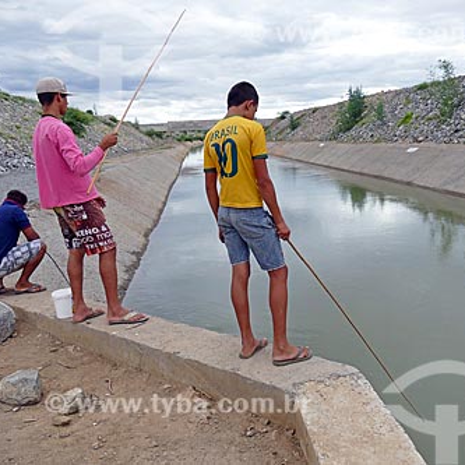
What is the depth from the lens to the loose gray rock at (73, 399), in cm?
304.6
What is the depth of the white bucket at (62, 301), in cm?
393.8
